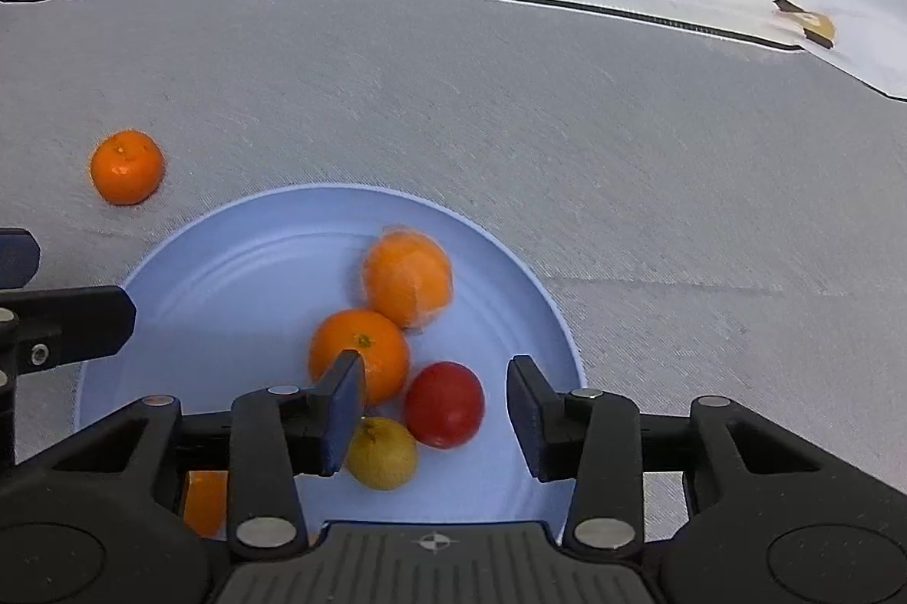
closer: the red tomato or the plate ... red tomato
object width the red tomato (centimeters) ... 3.1
